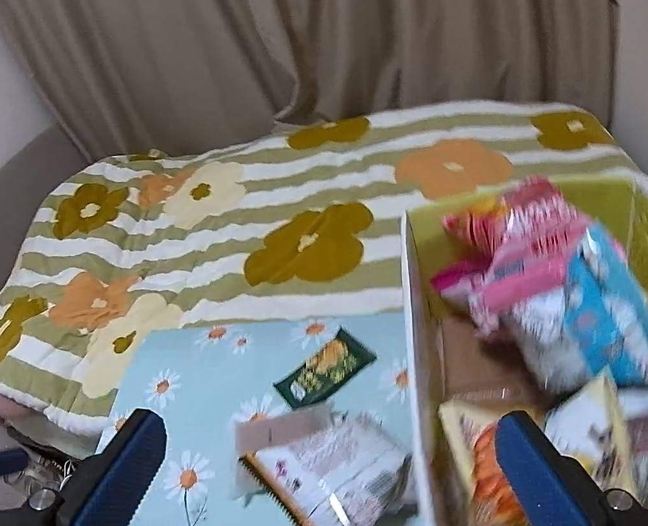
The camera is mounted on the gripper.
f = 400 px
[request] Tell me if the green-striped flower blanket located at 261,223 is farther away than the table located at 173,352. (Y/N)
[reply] Y
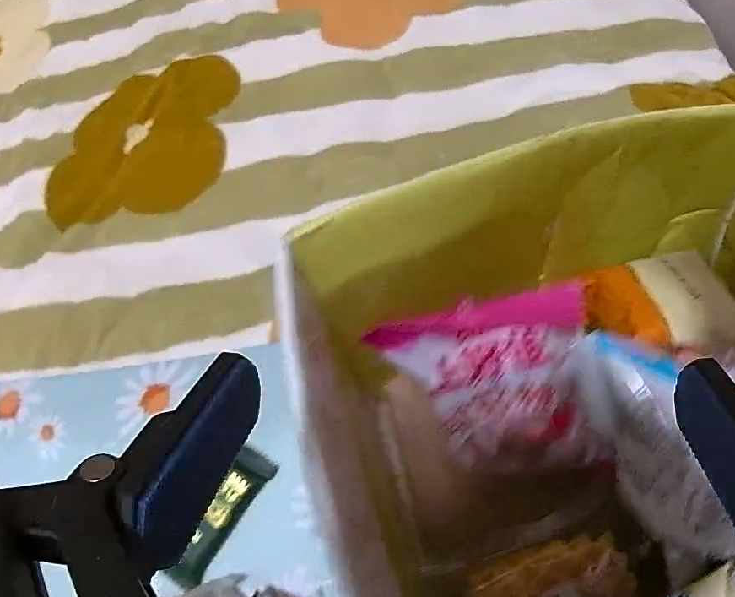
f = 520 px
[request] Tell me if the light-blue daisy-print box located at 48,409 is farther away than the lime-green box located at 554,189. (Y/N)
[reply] Y
